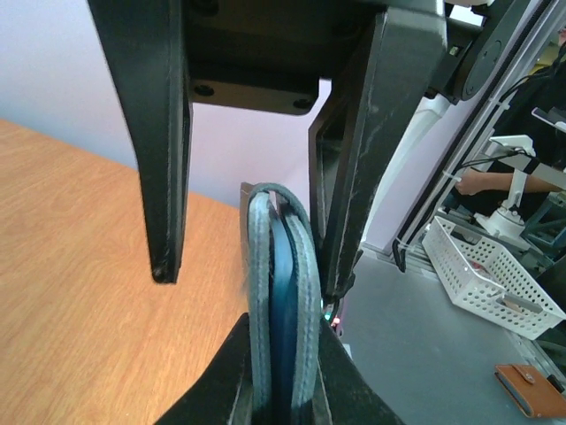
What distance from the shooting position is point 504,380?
1.763ft

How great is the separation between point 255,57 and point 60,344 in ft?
1.16

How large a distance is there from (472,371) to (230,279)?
41.2cm

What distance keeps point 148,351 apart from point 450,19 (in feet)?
1.45

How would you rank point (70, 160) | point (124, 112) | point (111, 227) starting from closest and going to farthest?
point (124, 112) < point (111, 227) < point (70, 160)

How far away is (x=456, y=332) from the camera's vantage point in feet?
2.06

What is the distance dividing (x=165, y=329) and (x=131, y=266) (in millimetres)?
112

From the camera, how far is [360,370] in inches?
18.01

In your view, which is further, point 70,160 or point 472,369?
point 70,160

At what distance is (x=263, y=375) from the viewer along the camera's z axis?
6.6cm

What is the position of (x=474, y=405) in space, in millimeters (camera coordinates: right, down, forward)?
(273, 275, 481)

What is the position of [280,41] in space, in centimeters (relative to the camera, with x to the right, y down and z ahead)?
(0.0, -5.2, 10.7)

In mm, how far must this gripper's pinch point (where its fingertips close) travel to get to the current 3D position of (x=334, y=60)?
88

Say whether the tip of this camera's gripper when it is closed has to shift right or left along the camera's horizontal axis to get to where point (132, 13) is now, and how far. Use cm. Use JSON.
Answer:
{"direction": "left", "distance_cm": 3.4}

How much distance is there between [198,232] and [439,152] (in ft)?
1.64

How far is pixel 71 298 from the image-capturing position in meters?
0.38

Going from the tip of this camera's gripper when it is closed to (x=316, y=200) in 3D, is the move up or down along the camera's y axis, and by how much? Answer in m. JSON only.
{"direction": "up", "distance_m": 0.037}

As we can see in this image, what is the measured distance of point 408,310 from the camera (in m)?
0.63

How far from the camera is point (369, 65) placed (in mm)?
88

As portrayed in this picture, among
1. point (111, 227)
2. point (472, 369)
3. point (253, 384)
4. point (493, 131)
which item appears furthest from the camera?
point (493, 131)

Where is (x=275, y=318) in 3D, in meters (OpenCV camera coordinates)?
(-0.001, 0.023, 0.072)

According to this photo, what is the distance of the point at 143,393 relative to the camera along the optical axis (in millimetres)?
329

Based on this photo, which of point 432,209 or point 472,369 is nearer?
point 472,369

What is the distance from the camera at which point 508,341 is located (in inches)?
26.41

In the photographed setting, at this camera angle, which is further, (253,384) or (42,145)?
(42,145)

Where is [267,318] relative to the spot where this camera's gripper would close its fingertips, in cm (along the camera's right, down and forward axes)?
(-0.3, -1.1, -2.4)

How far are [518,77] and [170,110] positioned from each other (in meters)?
0.72
